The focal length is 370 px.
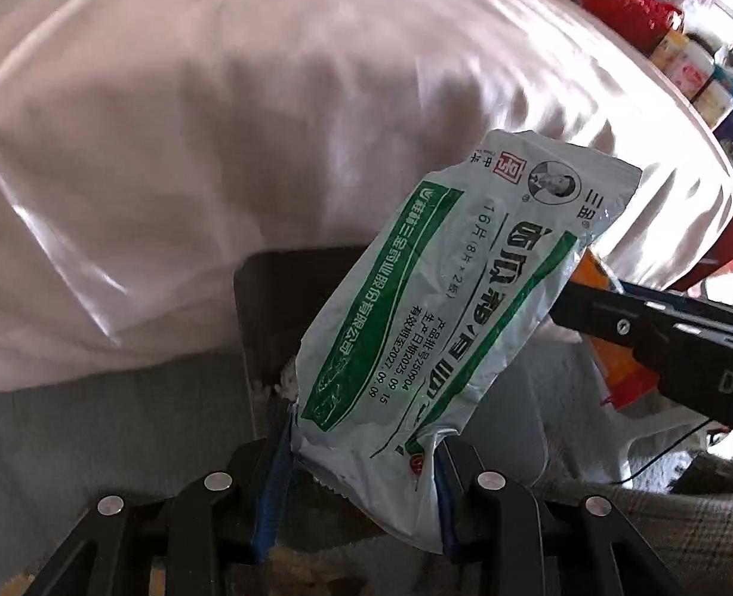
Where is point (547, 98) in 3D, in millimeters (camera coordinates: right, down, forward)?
(84, -94, 139)

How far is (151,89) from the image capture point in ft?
0.33

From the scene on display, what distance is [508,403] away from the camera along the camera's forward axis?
235 mm

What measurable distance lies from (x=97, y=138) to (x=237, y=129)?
0.06 m

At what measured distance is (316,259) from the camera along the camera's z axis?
0.24 meters

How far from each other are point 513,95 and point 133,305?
0.820 feet

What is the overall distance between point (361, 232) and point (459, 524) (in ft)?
0.63

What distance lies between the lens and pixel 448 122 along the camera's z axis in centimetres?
14.6

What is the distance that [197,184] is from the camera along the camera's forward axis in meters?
0.15

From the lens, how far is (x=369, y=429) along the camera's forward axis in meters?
0.09

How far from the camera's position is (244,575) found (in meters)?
0.29

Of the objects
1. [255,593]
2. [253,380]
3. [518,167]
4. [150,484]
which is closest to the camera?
[518,167]

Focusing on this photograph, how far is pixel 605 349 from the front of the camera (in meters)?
0.12

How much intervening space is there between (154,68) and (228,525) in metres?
0.14

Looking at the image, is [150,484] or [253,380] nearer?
[253,380]

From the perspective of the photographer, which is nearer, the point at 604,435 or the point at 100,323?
the point at 100,323

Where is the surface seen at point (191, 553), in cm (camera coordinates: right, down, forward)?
(-3.1, 4.5, 4.8)
